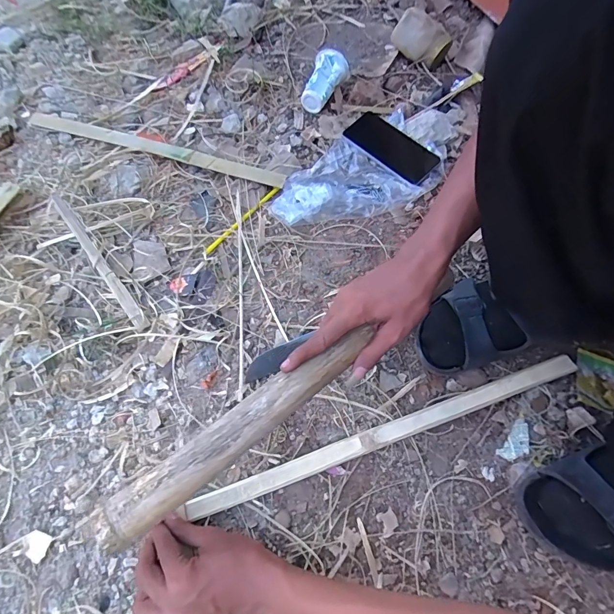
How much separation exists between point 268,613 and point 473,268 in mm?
485

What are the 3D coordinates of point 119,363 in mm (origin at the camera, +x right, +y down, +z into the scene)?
(-239, 73, 467)

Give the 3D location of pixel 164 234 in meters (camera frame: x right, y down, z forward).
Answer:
(-0.220, -0.112, 0.572)

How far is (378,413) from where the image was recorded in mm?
458

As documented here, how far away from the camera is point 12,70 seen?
2.471ft

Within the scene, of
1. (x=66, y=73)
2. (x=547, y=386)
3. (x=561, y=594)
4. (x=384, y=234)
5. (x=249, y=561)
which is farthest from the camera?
(x=66, y=73)

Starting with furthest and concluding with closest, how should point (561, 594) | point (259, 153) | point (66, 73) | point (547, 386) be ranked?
point (66, 73) → point (259, 153) → point (547, 386) → point (561, 594)

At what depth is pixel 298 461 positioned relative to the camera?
0.420 metres

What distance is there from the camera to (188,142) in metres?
0.671

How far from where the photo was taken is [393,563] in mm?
384

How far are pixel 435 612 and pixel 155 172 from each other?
671 millimetres

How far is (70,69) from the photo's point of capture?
754 millimetres

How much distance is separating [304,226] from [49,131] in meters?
0.507

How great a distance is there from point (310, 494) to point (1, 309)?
45.7cm

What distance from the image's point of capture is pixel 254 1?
0.872 m

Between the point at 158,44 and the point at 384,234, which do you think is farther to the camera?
the point at 158,44

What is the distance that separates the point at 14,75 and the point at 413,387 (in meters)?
0.964

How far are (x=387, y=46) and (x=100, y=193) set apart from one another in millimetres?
636

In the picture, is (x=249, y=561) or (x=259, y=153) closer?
(x=249, y=561)

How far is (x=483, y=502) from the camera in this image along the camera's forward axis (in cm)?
41.4

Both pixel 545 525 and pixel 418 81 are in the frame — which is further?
pixel 418 81

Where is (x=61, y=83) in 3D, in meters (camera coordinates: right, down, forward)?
(-0.491, -0.447, 0.737)

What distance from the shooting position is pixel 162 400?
0.450 meters
